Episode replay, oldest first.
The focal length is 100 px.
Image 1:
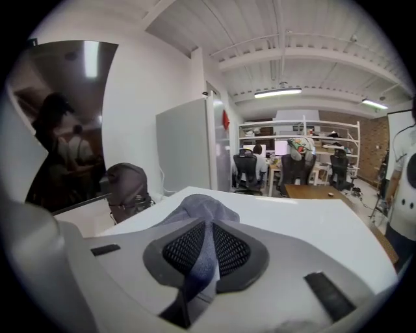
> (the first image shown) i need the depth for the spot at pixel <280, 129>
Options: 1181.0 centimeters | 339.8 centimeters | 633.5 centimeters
339.8 centimeters
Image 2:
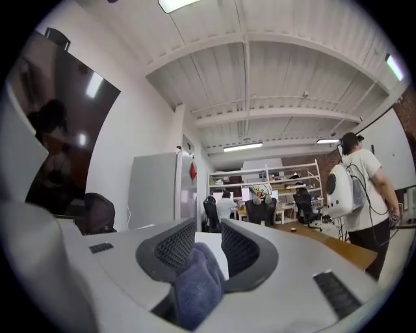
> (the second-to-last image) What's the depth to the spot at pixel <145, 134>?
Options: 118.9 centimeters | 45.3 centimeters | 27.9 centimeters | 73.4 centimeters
73.4 centimeters
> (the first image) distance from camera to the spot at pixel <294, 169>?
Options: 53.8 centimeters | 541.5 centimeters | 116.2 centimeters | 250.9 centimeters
116.2 centimeters
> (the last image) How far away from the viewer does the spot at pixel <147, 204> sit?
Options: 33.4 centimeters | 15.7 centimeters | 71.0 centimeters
71.0 centimeters
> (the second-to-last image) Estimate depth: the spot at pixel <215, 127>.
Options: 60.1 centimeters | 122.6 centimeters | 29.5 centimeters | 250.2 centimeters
60.1 centimeters
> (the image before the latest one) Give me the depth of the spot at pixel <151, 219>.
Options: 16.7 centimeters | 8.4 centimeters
16.7 centimeters
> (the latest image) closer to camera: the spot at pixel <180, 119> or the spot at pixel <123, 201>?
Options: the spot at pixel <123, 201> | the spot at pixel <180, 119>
the spot at pixel <123, 201>
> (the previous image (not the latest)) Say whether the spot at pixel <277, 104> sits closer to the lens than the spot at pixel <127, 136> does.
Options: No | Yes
No
